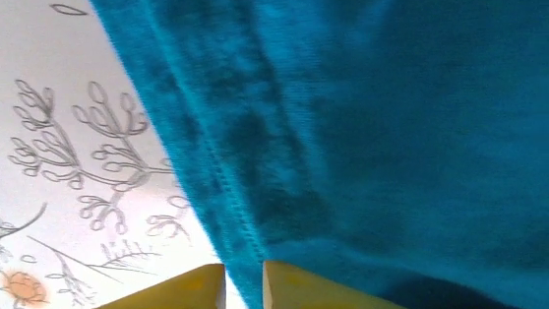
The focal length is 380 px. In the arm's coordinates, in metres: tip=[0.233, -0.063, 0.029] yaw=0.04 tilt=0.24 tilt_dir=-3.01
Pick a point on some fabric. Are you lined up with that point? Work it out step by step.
Fabric: pixel (335, 64)
Going straight down, the gripper lands at: (256, 240)
Offset right in the picture ≈ 0.017 m
Offset up in the picture ≈ 0.050 m
Picture right, in the arm's axes = (cos(yaw), sin(yaw)) = (cos(0.04), sin(0.04)) = (0.999, 0.040)
Picture up, in the arm's axes = (-sin(yaw), cos(yaw)) = (-0.040, 0.999)
Move = offset right * picture right + offset up * picture up = 0.017 * (0.999, 0.040) + 0.050 * (-0.040, 0.999) = (0.015, 0.051) m
Goal = tip + move = (0.233, -0.063) + (0.015, 0.051) = (0.248, -0.012) m
Length of the move = sqrt(0.015^2 + 0.051^2) = 0.053 m
Lined up (within 0.02 m)? 0.053 >= 0.02, so no
